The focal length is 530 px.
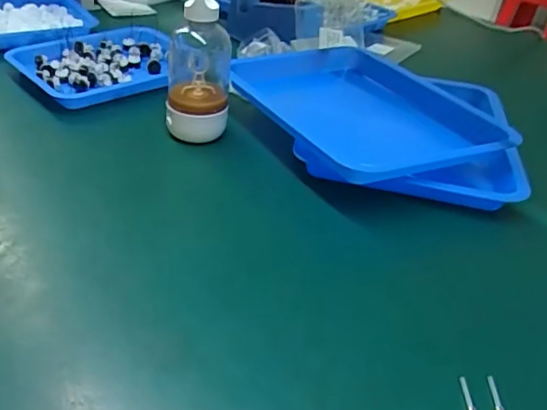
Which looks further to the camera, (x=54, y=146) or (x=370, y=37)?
(x=370, y=37)

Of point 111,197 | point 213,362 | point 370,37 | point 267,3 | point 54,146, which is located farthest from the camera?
point 370,37

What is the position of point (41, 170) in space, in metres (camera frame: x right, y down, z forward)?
(-0.285, -0.042, 0.615)

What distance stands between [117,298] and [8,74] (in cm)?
51.3

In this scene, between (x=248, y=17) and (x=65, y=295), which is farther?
(x=248, y=17)

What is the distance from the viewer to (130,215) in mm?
553

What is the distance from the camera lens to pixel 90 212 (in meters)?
0.554

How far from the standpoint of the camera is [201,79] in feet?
2.251

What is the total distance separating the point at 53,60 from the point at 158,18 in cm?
33.7

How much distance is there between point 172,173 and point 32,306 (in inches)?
9.69

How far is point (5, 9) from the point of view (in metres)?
0.981

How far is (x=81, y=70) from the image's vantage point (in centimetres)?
80.0

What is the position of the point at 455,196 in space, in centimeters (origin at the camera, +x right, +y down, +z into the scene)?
(19.8, -0.9, 63.5)

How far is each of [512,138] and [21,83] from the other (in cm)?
67.1

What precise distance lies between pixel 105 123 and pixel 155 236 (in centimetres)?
28.0

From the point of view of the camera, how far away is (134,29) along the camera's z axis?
95.2 cm

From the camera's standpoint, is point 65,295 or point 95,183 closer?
point 65,295

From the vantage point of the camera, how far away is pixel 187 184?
0.608m

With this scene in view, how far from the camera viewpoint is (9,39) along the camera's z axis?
0.828 meters

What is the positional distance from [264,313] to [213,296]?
0.047 m

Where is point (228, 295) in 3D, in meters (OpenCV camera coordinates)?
(-0.042, 0.080, 0.461)

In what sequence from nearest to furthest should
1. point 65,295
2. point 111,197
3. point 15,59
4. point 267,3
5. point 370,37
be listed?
point 65,295
point 111,197
point 15,59
point 267,3
point 370,37

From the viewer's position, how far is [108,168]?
2.070 ft
